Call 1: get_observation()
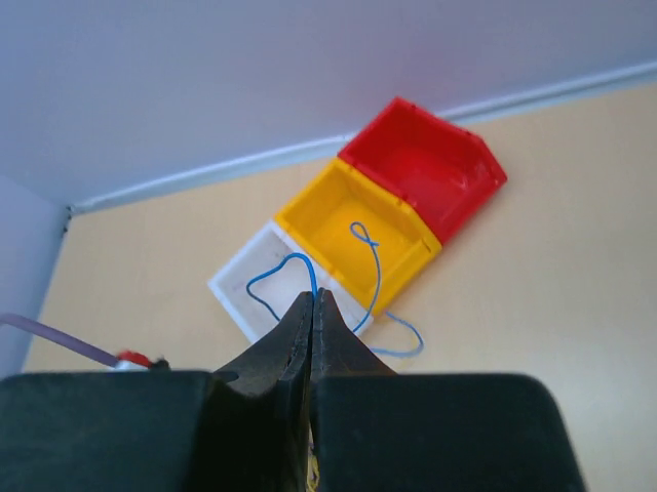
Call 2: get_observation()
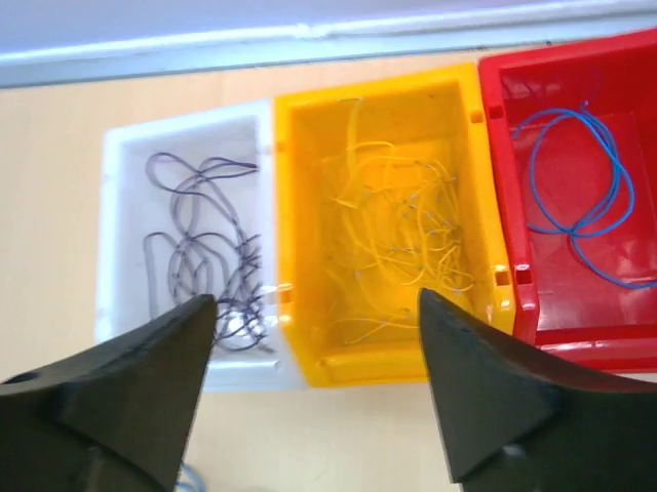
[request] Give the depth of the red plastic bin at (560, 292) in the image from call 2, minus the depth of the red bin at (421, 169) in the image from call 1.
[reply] -303 mm
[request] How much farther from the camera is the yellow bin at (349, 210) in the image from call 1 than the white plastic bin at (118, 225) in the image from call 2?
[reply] 321 mm
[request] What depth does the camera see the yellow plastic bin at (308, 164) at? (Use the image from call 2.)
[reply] 263 mm
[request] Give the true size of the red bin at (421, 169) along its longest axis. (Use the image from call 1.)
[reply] 181 mm
